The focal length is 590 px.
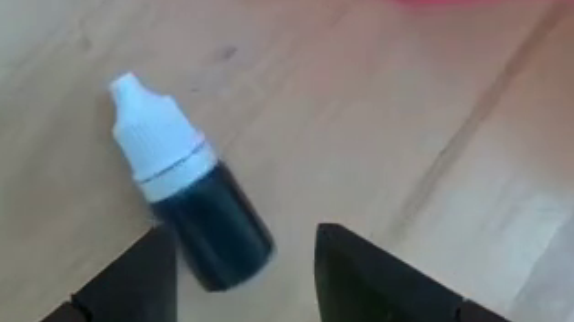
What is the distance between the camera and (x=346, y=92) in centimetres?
15.8

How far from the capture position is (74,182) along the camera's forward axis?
0.13 metres

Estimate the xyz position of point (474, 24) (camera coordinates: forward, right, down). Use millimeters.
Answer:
(178, 52, -39)

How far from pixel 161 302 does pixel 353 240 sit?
0.04 meters

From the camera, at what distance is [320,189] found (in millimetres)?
156

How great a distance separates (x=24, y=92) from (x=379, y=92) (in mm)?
91

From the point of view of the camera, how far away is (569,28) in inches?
7.72

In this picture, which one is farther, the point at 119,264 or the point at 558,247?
the point at 558,247

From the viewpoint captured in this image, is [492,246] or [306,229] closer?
[306,229]

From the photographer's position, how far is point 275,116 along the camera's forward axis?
0.15 m

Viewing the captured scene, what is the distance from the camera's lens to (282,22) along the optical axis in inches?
5.85

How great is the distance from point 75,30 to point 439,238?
11.3 centimetres

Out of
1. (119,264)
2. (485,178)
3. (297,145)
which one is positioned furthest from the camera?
(485,178)

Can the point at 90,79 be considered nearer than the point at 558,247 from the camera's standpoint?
Yes

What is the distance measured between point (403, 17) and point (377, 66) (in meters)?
0.02

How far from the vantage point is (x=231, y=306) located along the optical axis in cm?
14.5

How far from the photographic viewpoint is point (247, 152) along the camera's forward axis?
0.14 meters

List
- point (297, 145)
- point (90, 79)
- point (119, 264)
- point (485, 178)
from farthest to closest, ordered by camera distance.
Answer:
1. point (485, 178)
2. point (297, 145)
3. point (90, 79)
4. point (119, 264)

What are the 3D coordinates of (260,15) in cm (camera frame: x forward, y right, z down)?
(14.6, -0.7, -3.6)

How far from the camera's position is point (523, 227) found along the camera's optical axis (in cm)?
18.9

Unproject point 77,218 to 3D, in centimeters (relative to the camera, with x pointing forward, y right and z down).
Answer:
(12.7, -4.7, 1.3)

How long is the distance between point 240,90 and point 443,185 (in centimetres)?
6.7

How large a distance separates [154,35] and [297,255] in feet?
0.21
